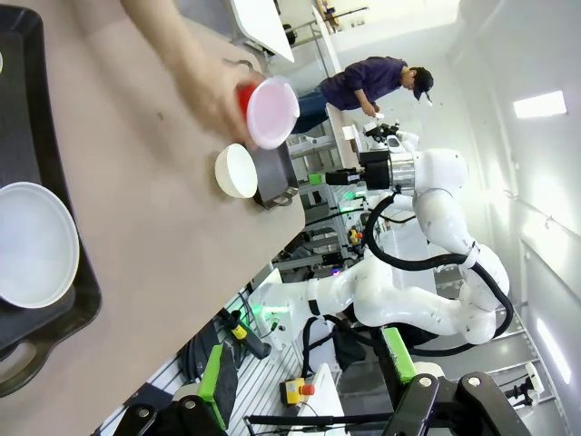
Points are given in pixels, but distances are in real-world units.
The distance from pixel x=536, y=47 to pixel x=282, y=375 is 11.0 feet.
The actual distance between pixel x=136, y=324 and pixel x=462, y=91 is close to 14.2 feet.
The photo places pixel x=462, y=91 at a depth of 11.4 feet.
